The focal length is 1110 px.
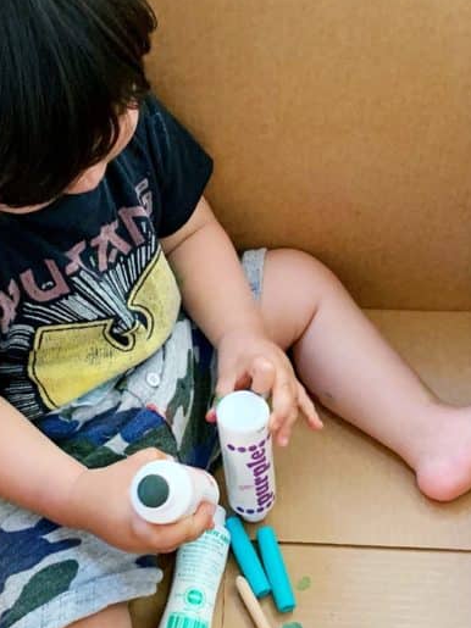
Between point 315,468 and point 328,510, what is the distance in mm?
35

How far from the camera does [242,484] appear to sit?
697mm

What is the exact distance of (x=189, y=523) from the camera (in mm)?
574

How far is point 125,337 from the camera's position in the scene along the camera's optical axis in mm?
681

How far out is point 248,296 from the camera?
2.45 feet

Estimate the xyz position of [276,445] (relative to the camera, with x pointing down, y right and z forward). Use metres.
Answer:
(0.09, 0.03, 0.77)

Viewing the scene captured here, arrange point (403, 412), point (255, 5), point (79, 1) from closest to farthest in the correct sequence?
point (79, 1) → point (255, 5) → point (403, 412)

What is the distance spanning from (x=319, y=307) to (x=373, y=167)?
11 cm

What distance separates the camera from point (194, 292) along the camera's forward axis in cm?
74

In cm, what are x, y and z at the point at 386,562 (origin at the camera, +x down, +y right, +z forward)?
(16, 10, 73)

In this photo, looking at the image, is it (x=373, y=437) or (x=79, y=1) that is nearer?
(x=79, y=1)

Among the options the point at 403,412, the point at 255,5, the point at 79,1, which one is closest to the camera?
the point at 79,1

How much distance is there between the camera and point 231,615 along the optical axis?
2.34 ft

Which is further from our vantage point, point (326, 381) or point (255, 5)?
point (326, 381)

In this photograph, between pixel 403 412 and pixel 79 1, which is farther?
pixel 403 412

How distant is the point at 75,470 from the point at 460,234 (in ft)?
1.10

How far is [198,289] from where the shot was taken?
74cm

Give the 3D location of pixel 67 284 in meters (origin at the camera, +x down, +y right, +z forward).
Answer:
(-0.02, -0.10, 0.63)

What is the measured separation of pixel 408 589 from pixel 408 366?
0.17 m

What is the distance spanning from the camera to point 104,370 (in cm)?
68

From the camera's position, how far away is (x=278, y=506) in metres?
0.76

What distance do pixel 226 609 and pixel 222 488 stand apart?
0.09 m

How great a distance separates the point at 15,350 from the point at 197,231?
0.17 m
